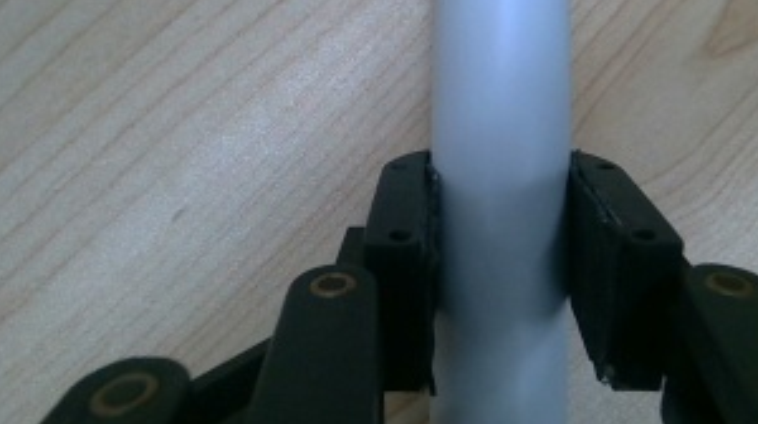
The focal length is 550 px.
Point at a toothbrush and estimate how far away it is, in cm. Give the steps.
Pixel: (501, 69)
Endpoints: (438, 166), (567, 166)
Size in the image = 567 − 438 = 129 px
Actual size ≈ 2.1 cm
Distance = focal length × actual size / size in the image = 550 × 2.1 / 129 = 9.0 cm
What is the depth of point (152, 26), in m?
0.107
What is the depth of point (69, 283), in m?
0.108
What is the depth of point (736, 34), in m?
0.115
